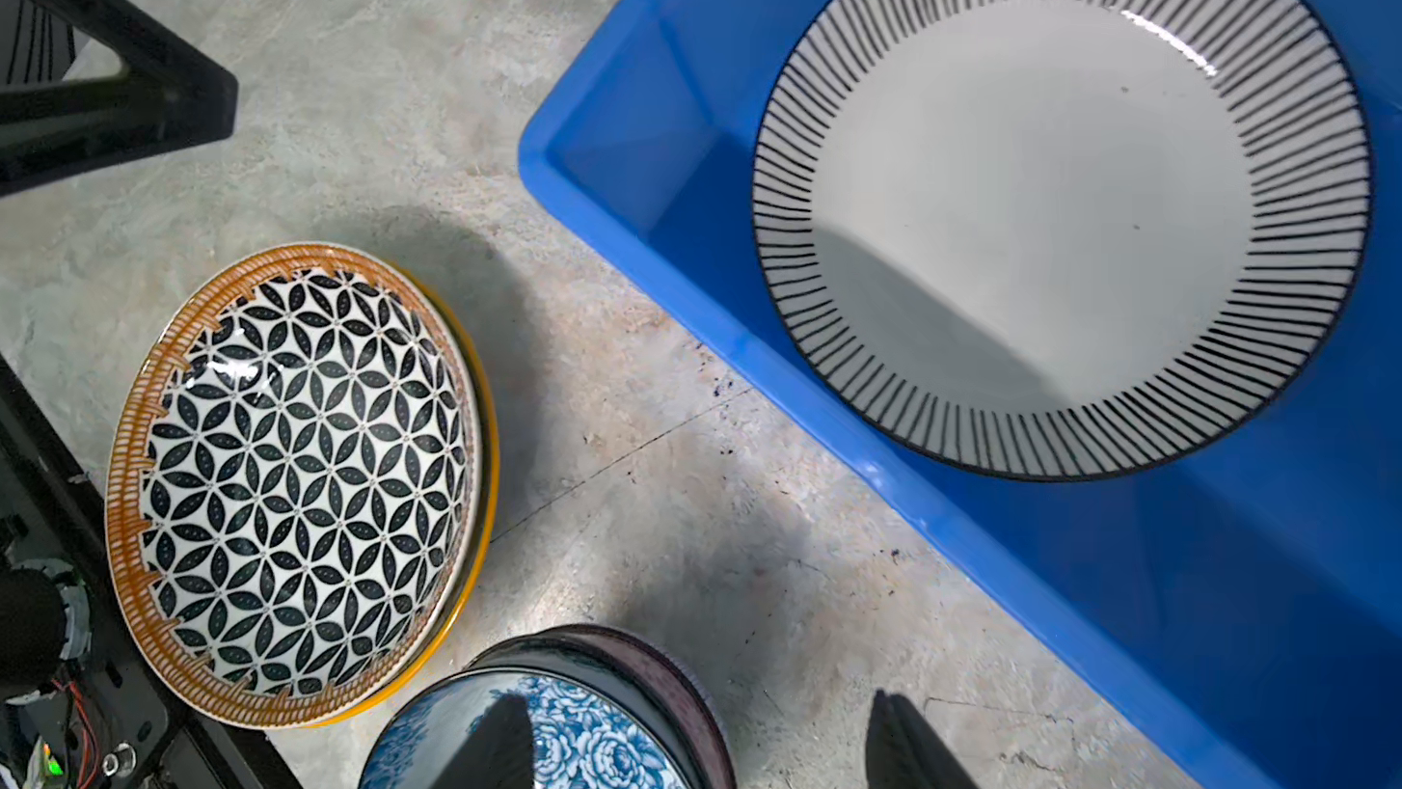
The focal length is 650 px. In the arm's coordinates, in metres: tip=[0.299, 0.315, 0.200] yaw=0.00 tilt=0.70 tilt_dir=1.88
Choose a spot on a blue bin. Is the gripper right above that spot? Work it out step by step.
Blue bin: pixel (1321, 600)
Where the gripper would land: (800, 575)
Offset right in the image ~ 0.181 m
Offset up in the image ~ -0.004 m
Image right, in the arm's axes = (cos(yaw), sin(yaw)) = (cos(0.00), sin(0.00)) = (1.000, 0.000)
Image up, in the arm's axes = (-sin(yaw), cos(yaw)) = (0.000, 1.000)
Move = offset right * image right + offset up * image up = 0.181 * (1.000, 0.000) + (-0.004) * (0.000, 1.000) = (0.181, -0.004) m
New position = tip + move = (0.299, 0.315) + (0.181, -0.004) = (0.480, 0.311) m
Length of the move = sqrt(0.181**2 + (-0.004)**2) = 0.181 m
Lined up (within 0.02 m)? 0.181 >= 0.02, so no
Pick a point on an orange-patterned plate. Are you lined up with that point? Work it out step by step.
Orange-patterned plate: pixel (299, 435)
Where the gripper would land: (800, 575)
Offset right in the image ~ -0.251 m
Offset up in the image ~ 0.059 m
Image right, in the arm's axes = (cos(yaw), sin(yaw)) = (cos(0.00), sin(0.00)) = (1.000, 0.000)
Image up, in the arm's axes = (-sin(yaw), cos(yaw)) = (0.000, 1.000)
Move = offset right * image right + offset up * image up = -0.251 * (1.000, 0.000) + 0.059 * (0.000, 1.000) = (-0.251, 0.059) m
New position = tip + move = (0.299, 0.315) + (-0.251, 0.059) = (0.048, 0.374) m
Length of the move = sqrt((-0.251)**2 + 0.059**2) = 0.258 m
Lined up (within 0.02 m)? 0.258 >= 0.02, so no
